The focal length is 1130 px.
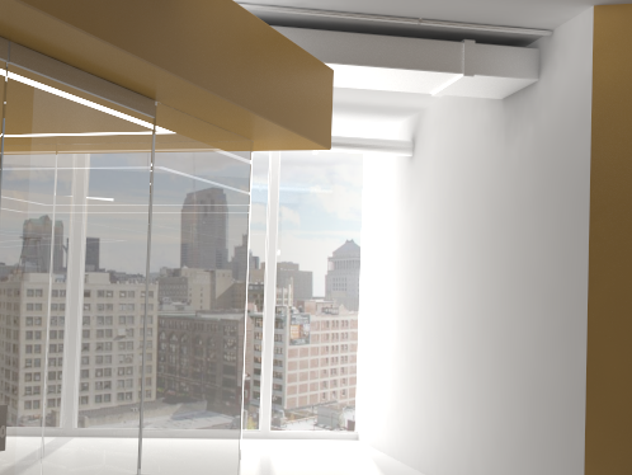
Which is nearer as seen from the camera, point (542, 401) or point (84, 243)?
point (84, 243)

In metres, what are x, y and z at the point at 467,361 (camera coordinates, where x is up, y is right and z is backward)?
(-1.33, 1.63, -12.08)

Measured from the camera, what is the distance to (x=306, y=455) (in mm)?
14887

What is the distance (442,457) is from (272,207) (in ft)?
17.9

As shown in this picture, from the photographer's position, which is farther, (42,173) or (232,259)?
(232,259)

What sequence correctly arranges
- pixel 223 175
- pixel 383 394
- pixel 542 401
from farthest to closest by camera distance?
pixel 383 394
pixel 542 401
pixel 223 175

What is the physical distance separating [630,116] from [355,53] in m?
2.49

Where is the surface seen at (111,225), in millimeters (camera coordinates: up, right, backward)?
(76, -1303, -7167)

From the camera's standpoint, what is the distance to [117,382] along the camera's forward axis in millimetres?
7267

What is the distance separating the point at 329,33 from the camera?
33.1 ft

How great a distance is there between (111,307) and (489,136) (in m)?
5.72

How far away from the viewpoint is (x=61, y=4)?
5671mm

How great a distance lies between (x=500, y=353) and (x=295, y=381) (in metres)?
6.20

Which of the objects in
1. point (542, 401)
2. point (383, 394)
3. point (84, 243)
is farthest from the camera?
point (383, 394)

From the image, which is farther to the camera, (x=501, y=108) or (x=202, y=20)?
(x=501, y=108)

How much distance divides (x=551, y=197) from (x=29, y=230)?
5251 mm

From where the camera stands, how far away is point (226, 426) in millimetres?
8895

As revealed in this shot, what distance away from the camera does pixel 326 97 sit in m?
9.60

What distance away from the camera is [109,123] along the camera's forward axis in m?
7.14

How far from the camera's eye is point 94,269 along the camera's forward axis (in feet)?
22.9

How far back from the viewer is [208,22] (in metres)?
7.33

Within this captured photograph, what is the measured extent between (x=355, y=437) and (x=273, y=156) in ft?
14.4

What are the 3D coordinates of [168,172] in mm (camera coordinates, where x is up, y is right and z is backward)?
(457, -1035, -7892)
